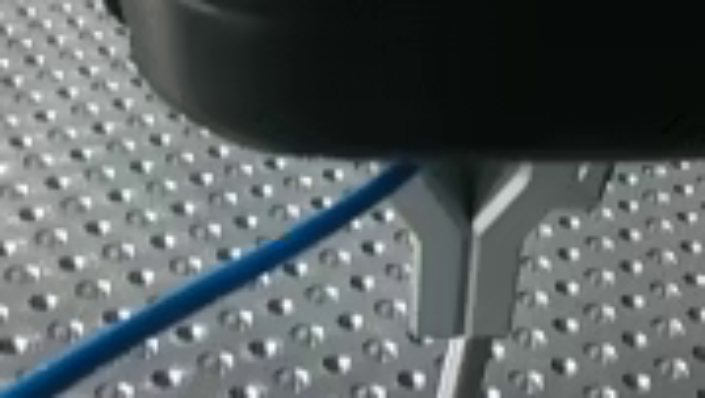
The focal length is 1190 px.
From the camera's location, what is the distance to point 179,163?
39.8cm

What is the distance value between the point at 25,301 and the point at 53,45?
167 mm

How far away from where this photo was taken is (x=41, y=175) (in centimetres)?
37.6

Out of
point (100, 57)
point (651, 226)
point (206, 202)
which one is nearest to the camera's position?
point (206, 202)

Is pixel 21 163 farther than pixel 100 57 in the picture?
No

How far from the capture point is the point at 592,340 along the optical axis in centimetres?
33.6

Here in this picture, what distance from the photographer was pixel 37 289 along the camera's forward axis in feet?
1.06

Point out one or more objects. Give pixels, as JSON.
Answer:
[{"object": "grey forked clip", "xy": [486, 242]}]

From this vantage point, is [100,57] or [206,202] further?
[100,57]

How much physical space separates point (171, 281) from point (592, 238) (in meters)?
0.14

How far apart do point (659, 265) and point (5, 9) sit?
27.5 centimetres

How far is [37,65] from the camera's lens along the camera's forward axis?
0.44 meters

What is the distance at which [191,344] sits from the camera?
0.31 metres

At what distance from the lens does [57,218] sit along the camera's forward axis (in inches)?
14.01

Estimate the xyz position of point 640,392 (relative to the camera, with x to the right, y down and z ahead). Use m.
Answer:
(0.077, 0.052, 0.318)

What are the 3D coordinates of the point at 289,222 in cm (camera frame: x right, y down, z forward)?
(-1.9, 0.7, 37.0)

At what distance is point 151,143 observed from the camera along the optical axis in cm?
40.2

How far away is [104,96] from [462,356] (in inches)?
9.79
